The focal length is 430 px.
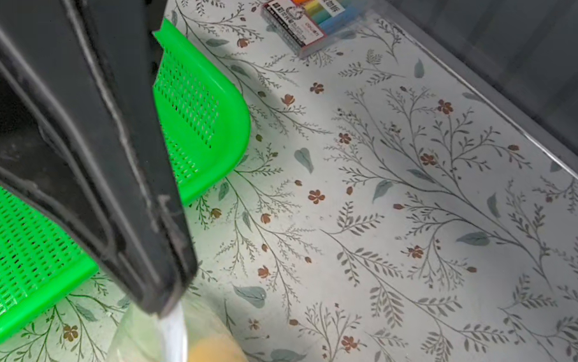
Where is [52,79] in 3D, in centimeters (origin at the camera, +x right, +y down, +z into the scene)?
(-4.3, -1.8, 7.1)

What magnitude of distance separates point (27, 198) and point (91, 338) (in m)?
0.341

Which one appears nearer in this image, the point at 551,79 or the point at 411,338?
the point at 411,338

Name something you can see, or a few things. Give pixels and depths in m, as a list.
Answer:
- zipper (173, 339): 0.087 m

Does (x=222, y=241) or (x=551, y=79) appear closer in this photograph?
(x=222, y=241)

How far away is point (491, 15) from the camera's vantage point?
1.889ft

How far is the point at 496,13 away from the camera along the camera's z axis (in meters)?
0.572

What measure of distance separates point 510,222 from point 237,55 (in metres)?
0.351

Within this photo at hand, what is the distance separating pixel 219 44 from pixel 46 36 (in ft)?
1.727

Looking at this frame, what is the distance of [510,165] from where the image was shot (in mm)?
540

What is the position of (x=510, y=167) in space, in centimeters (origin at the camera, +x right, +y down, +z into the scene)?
(22.6, -1.3, 53.9)

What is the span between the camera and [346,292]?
44.4 centimetres

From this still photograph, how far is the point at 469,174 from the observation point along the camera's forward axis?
52.7 centimetres

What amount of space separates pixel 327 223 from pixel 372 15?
30.3 cm

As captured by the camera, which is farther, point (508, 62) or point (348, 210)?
point (508, 62)

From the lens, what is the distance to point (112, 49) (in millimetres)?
79

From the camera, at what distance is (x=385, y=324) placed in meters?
0.436

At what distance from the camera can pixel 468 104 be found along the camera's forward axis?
0.574 metres
